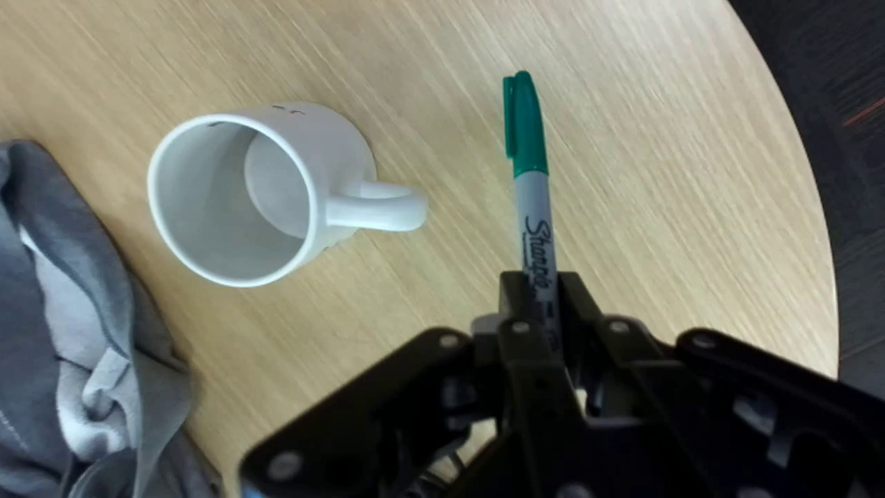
<question>Suppose a person claims the green cap at (523, 125) is closer to the lens than the white mug. Is that person wrong or right?
[A] wrong [B] right</question>
<answer>[B] right</answer>
<question>Which edge of the image, right or left, should be trimmed inward to remove the white mug while keeping the green cap at (523, 125)?
[A] right [B] left</question>
<answer>[B] left</answer>
<question>Considering only the green cap at (523, 125) and the white mug, is the green cap at (523, 125) in the foreground or the background?
[A] the foreground [B] the background</question>
<answer>[A] the foreground</answer>
<question>In pixel coordinates, is x of the green cap at (523, 125) minus x of the white mug negative or positive?
[A] positive [B] negative</question>
<answer>[A] positive</answer>
